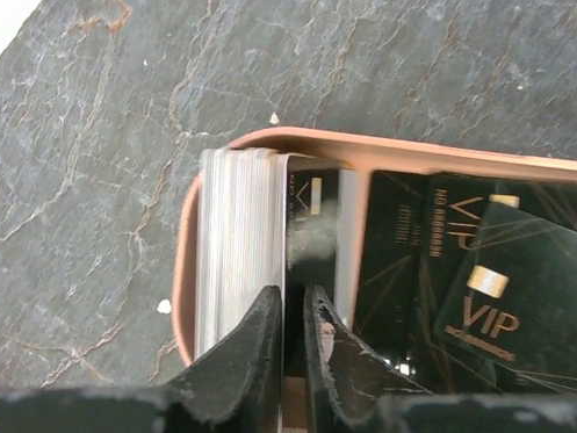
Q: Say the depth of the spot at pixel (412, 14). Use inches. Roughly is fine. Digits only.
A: 8
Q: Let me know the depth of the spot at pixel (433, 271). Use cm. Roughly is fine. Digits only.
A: 18
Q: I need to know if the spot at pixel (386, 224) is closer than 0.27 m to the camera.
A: yes
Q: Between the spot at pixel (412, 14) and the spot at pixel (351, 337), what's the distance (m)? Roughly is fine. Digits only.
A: 0.14
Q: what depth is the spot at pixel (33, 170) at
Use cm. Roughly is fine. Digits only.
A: 25
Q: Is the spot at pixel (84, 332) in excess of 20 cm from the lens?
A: yes
